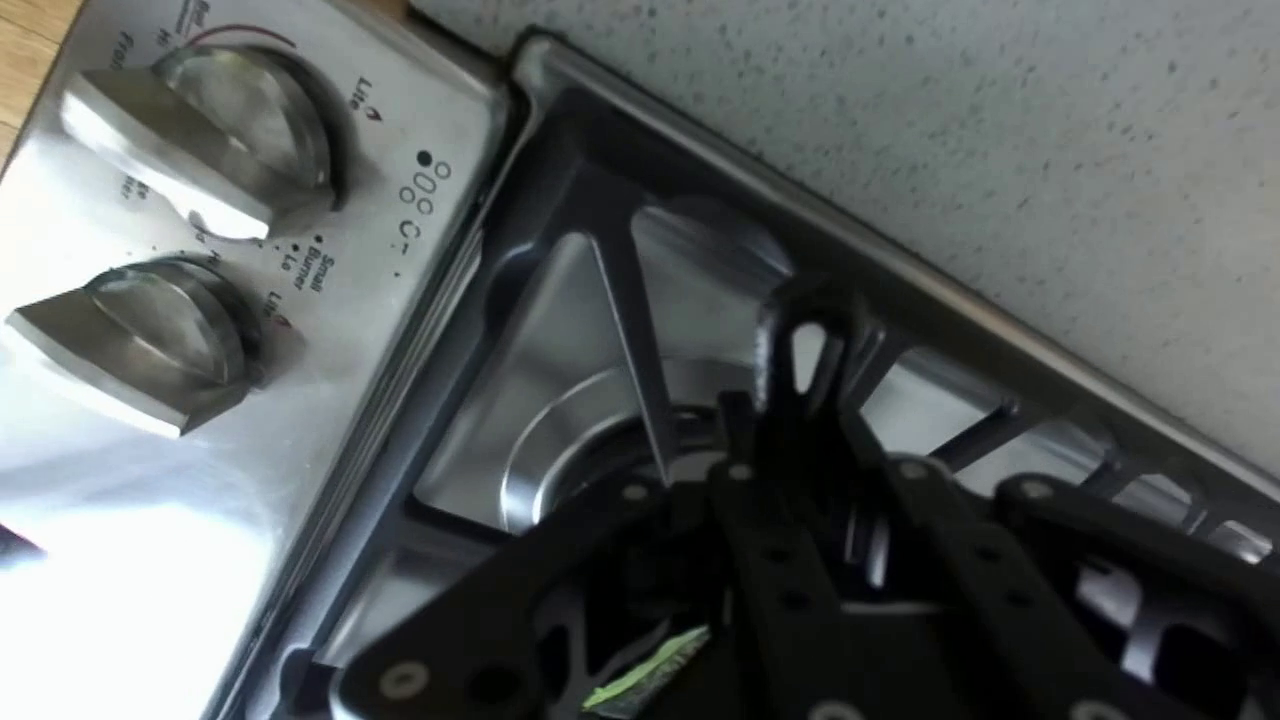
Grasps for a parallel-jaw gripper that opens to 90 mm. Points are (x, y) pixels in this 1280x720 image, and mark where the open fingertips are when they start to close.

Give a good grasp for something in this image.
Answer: [[92, 2], [358, 262]]

